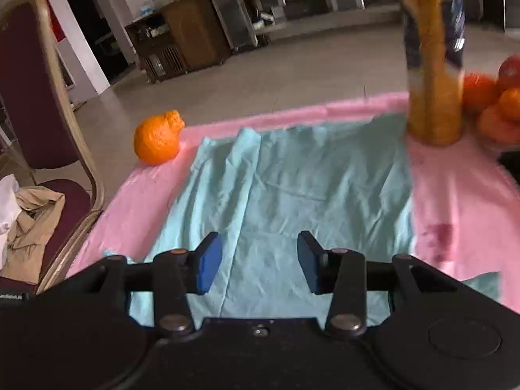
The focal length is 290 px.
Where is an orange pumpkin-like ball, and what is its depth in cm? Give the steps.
Location: (156, 141)
Edges: (134, 150), (183, 127)
Span in pixels = sqrt((183 - 134)^2 + (150 - 127)^2) = 54 px
Real span: about 10.6 cm
Depth = focal length * real span / span in pixels = 290 * 10.6 / 54 = 56.9 cm
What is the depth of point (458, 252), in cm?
24.9
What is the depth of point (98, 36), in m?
3.176
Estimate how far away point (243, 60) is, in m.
2.173
